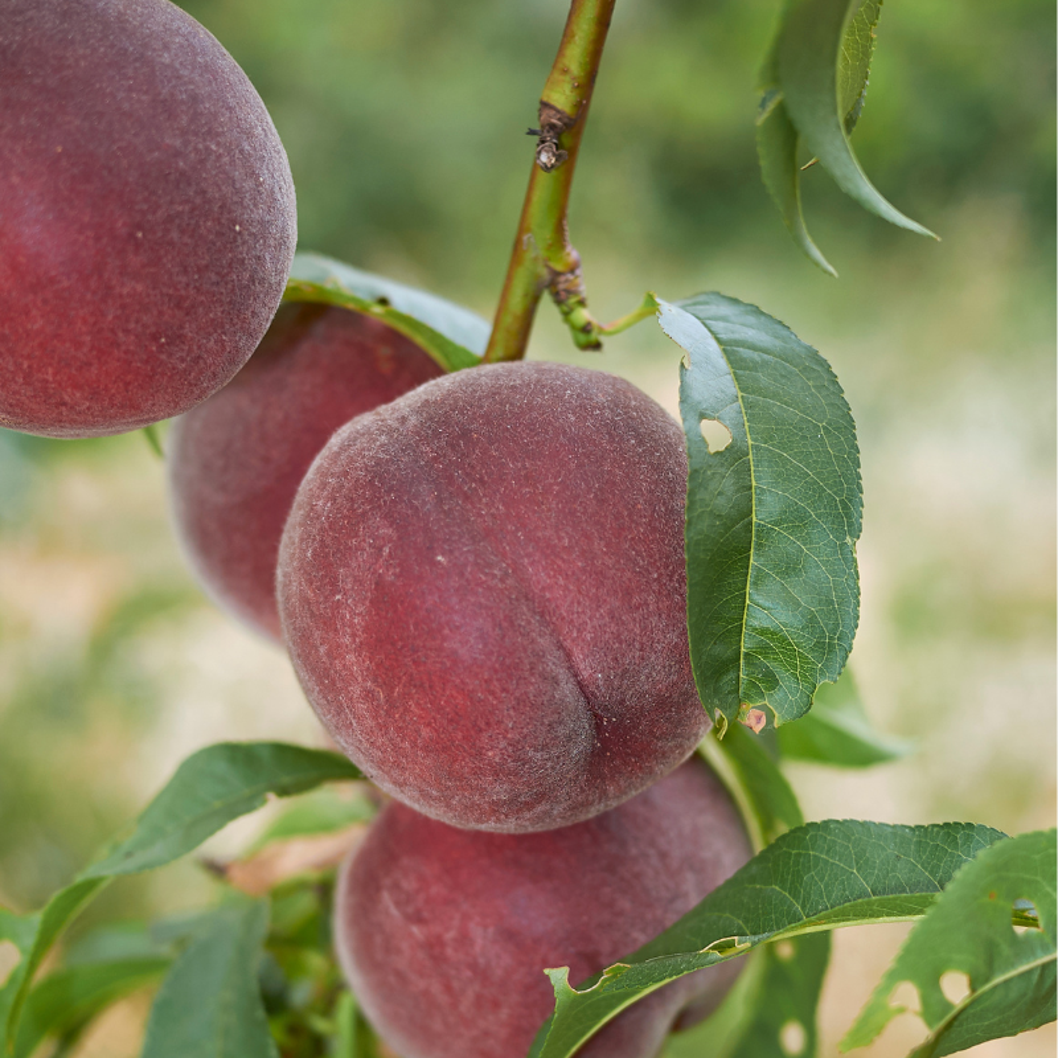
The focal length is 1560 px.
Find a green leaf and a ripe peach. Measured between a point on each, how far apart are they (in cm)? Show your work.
Green leaf: pixel (766, 512), depth ≈ 24.0 cm
Ripe peach: pixel (500, 597), depth ≈ 24.3 cm
Offset in the image plane ≈ 4.3 cm
Depth offset = 24.3 - 24.0 = 0.3 cm
Distance = sqrt(offset in the image plane^2 + depth offset^2) = sqrt(4.3^2 + 0.3^2) = 4.3 cm
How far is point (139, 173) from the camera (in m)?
0.23
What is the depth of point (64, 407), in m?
0.24
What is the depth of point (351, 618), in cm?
24.5
